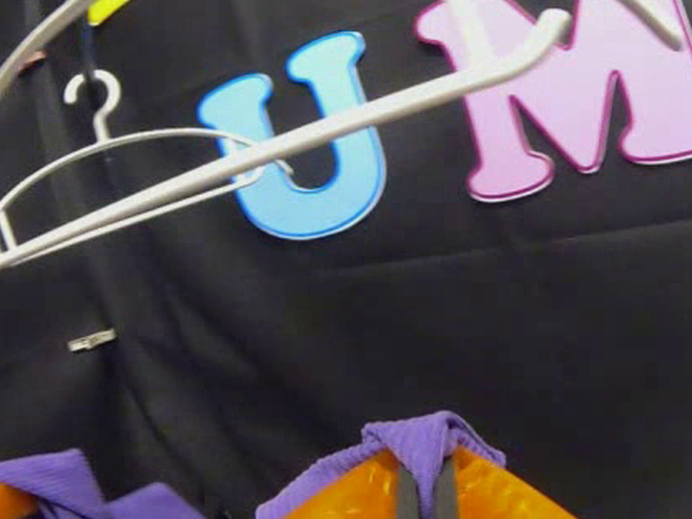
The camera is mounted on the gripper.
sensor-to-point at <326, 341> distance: 33.0in
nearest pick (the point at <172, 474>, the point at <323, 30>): the point at <323, 30>
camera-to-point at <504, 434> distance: 28.9in
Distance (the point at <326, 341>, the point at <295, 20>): 21.7in
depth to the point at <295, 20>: 27.0in
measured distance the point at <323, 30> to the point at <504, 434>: 28.0in
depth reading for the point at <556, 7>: 19.5in
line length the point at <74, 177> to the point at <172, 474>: 31.6in
